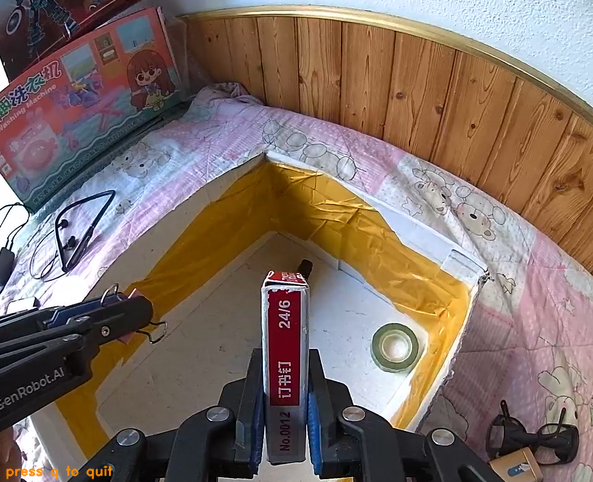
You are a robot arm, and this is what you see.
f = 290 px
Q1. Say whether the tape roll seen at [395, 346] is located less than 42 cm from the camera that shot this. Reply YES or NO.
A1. YES

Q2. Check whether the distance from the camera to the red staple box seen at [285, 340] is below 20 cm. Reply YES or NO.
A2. YES

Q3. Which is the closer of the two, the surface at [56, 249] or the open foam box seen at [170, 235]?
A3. the open foam box seen at [170, 235]

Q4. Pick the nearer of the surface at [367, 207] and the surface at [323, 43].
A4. the surface at [367, 207]

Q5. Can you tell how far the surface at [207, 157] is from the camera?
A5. about 47.7 cm

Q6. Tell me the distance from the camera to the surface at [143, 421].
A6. about 22.1 cm

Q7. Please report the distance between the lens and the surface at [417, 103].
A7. about 40.4 cm

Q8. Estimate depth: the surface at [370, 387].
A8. about 24.3 cm

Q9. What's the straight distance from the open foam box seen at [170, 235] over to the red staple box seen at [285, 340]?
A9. about 18.8 cm

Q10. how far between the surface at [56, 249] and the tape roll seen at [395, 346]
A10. about 51.3 cm

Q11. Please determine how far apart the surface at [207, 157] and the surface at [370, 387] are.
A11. about 42.6 cm

